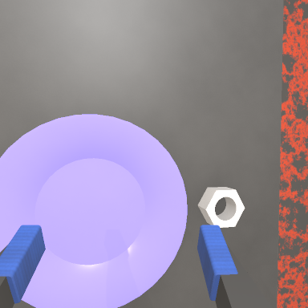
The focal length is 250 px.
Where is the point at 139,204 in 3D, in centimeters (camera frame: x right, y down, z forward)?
(-1.3, 4.2, 20.6)

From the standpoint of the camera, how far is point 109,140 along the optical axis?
19.3 centimetres

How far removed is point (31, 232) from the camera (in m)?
0.109

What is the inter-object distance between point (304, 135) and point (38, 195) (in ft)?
4.508

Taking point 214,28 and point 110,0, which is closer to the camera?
point 110,0

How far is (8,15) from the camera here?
18.4 cm

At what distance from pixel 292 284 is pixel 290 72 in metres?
1.076

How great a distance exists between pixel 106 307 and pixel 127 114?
15.4 centimetres

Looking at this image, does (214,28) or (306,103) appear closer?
(214,28)

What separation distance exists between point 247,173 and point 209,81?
0.093 m

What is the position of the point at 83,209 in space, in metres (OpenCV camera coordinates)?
(-0.056, 0.044, 0.196)

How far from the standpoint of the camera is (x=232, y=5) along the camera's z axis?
0.227m

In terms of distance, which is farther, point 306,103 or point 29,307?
point 306,103

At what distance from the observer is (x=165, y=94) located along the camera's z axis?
214mm

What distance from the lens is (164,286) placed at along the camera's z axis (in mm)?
217

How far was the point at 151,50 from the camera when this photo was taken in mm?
210

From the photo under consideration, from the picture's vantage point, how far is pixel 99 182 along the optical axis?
198 millimetres
